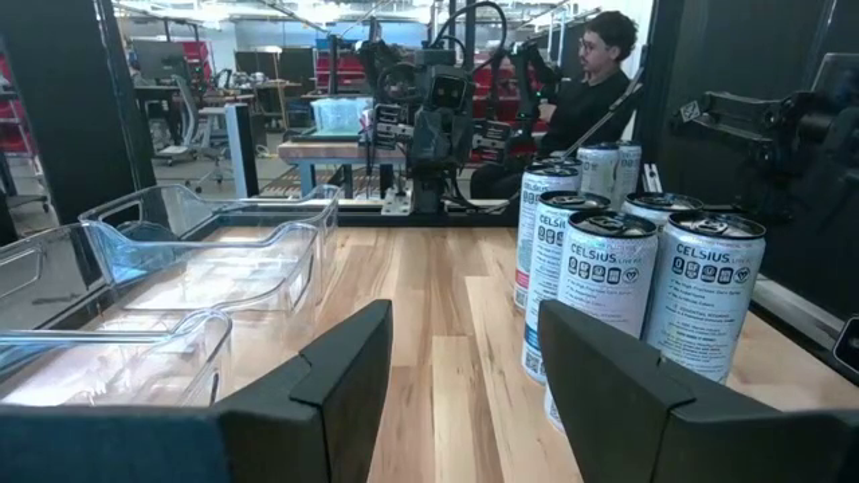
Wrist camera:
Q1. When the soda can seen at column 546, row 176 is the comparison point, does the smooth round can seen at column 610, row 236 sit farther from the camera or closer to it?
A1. closer

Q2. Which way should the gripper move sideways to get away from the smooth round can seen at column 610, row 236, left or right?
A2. left

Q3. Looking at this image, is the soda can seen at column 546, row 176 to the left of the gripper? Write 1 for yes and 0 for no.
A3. 0

